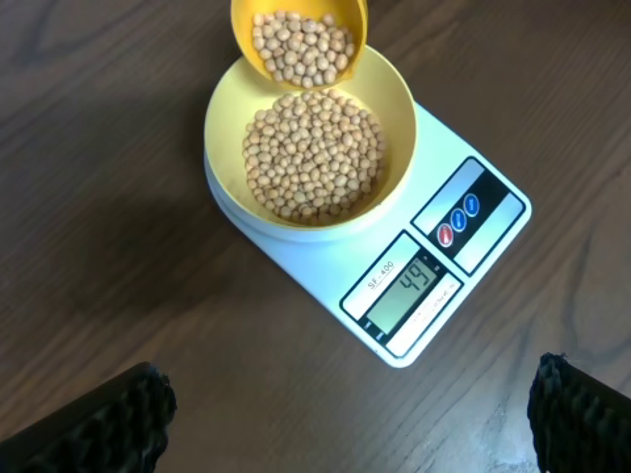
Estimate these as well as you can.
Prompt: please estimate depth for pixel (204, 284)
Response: 0.308 meters.

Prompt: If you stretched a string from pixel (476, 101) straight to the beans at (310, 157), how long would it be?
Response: 0.153 meters.

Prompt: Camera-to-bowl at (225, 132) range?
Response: 0.261 meters.

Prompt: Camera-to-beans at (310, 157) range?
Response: 0.272 meters.

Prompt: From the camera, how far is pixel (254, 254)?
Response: 0.310 meters.

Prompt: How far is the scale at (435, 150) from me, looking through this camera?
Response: 0.299 meters.

